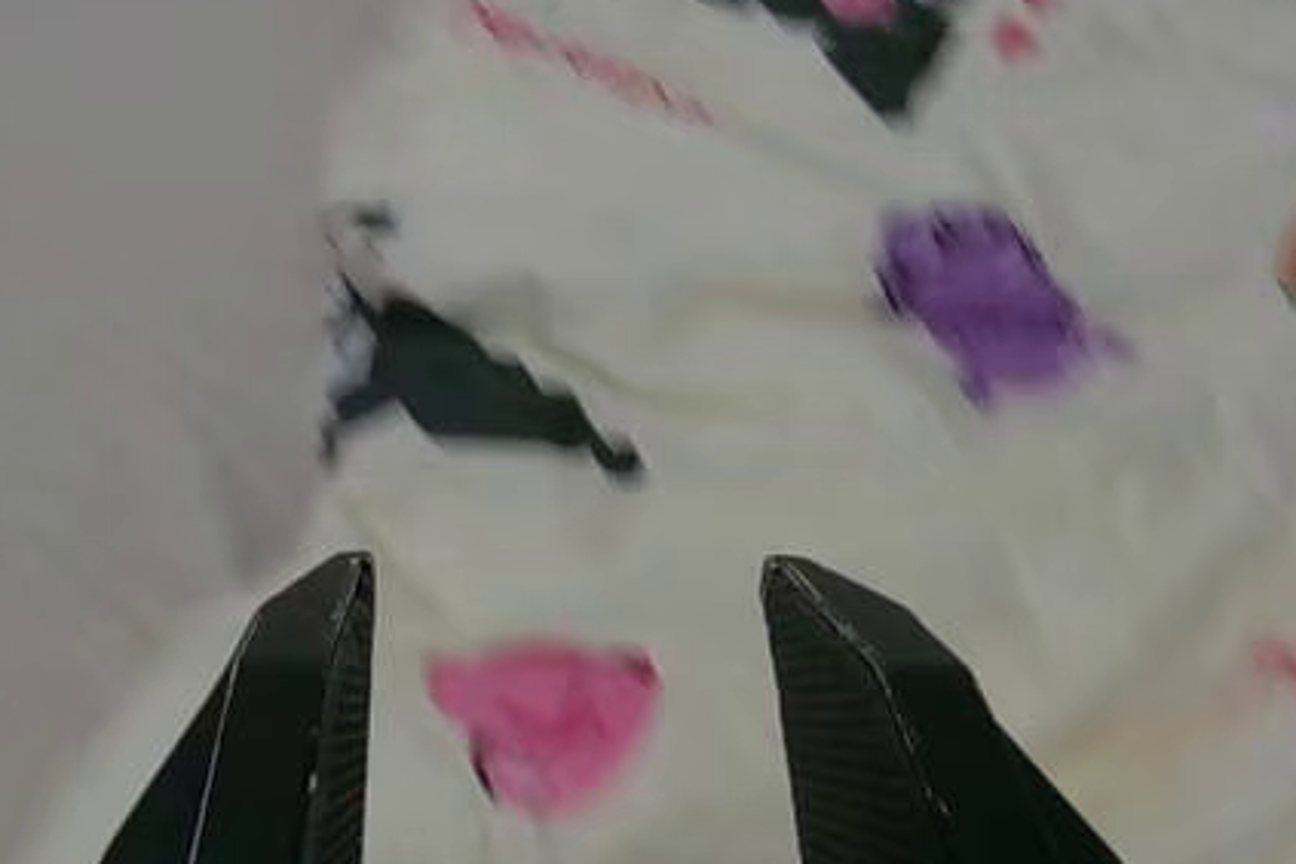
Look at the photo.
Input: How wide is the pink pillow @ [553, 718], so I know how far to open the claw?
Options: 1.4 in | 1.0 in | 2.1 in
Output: 2.1 in
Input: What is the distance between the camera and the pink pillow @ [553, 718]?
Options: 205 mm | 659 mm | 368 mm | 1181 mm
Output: 368 mm
